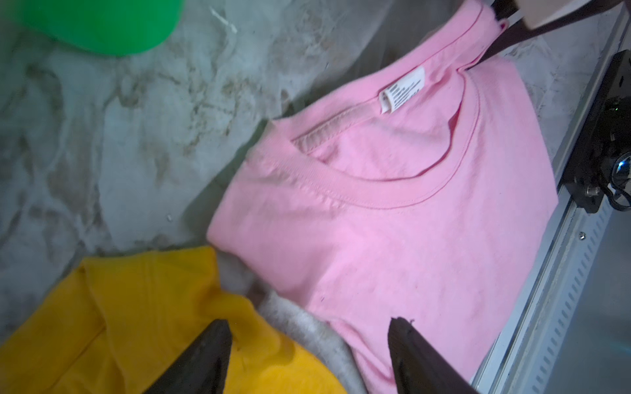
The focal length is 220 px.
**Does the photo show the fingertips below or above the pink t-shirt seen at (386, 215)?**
below

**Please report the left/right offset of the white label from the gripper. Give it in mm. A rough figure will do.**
58 mm to the right

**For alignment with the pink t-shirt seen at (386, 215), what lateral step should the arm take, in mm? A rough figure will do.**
50 mm to the right

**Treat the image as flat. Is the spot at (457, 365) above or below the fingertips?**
below

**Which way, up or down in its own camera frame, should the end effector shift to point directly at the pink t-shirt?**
up

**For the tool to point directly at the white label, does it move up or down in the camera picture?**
up

